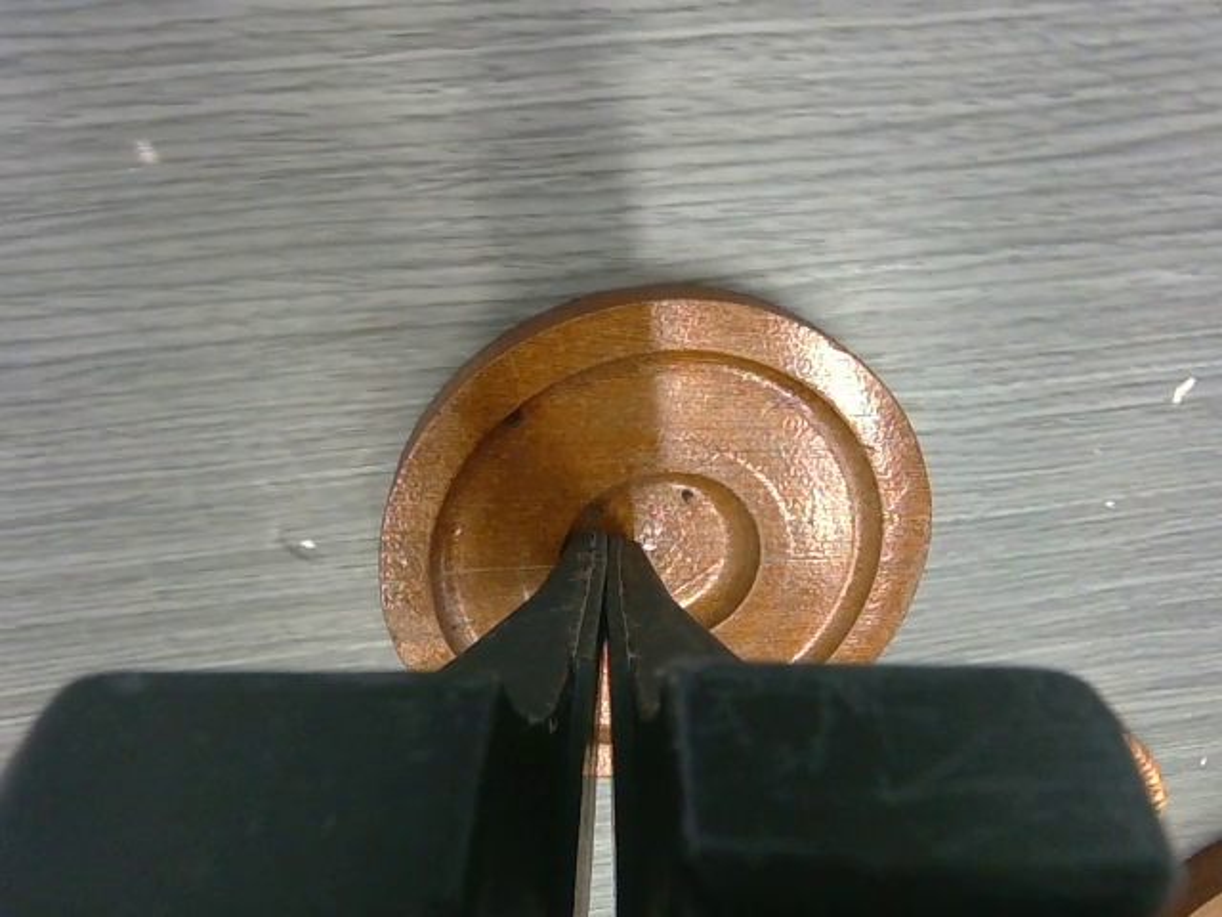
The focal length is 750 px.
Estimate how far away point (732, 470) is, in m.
0.141
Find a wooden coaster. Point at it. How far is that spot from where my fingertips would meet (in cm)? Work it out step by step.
Where the fingertips would meet: at (600, 546), depth: about 14.9 cm
Wooden coaster: at (690, 421), depth: about 13.6 cm
Ahead = object depth - fingertip depth = 13.6 - 14.9 = -1.3 cm
Right of the fingertips: about 1.6 cm
Down from the fingertips: about -2.4 cm
Total distance = sqrt(ahead^2 + right^2 + down^2) = sqrt((-1.3)^2 + 1.6^2 + (-2.4)^2) = 3.2 cm
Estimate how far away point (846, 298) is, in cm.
13.9
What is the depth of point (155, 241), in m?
0.120
